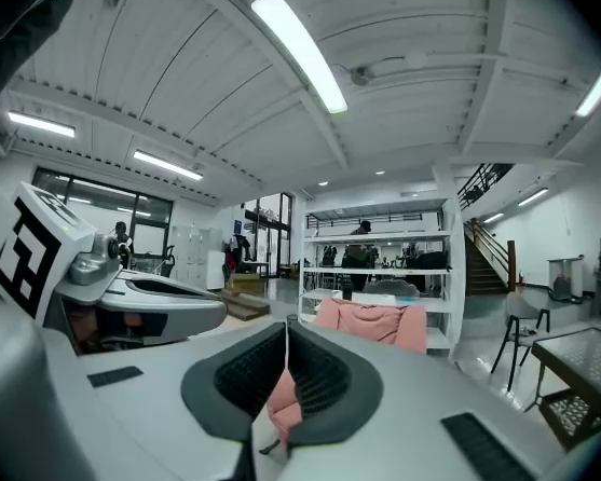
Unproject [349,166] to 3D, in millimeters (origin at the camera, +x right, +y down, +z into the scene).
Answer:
(866, -1301, 2711)

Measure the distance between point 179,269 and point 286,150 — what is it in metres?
3.409

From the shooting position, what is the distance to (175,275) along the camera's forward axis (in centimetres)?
308.0

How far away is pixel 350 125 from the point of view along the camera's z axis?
6.297 feet

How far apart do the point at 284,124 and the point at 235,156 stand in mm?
1139

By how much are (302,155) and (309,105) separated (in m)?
1.191

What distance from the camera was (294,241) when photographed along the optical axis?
229.74 inches

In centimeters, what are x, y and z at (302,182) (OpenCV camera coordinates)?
(5.0, -115.5, 317.4)

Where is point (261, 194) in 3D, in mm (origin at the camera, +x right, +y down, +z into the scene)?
(-906, -1084, 3705)

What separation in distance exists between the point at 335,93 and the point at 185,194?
4.086m

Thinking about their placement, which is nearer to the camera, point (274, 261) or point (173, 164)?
point (173, 164)

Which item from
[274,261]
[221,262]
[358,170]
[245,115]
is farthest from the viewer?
[274,261]

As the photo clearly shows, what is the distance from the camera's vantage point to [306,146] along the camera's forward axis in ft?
7.852

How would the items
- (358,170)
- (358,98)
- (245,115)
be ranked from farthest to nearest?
(358,170) > (245,115) > (358,98)

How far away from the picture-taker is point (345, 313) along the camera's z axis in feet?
3.191

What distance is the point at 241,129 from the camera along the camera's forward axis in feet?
6.454

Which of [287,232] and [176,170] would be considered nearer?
[176,170]

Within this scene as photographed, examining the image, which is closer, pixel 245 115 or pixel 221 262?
pixel 245 115

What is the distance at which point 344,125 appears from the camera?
1.932 meters

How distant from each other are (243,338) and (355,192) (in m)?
5.111

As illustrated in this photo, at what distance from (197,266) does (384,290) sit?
13.062ft

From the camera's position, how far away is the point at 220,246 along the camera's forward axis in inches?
166.64

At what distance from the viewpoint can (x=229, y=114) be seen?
1.669 metres
